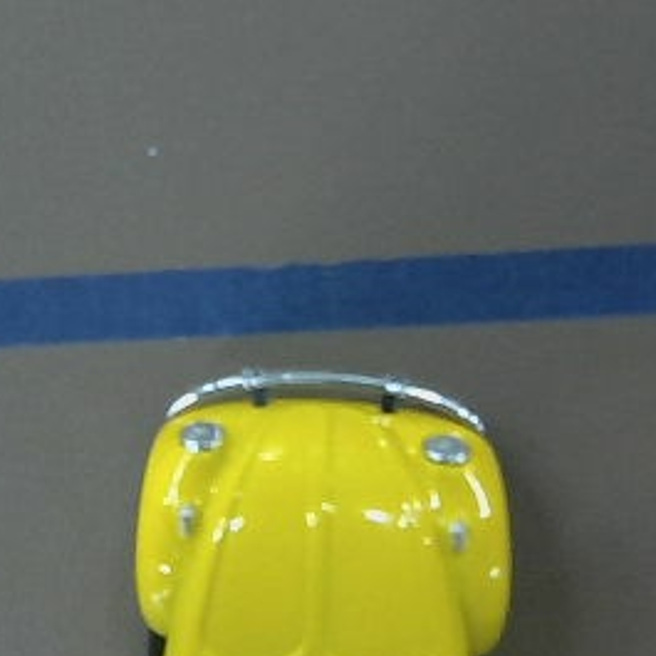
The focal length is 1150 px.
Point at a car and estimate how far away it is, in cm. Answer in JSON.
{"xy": [320, 511], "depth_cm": 16.1}
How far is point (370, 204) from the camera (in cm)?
18.2
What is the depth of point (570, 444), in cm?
17.9
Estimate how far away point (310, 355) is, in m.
0.182
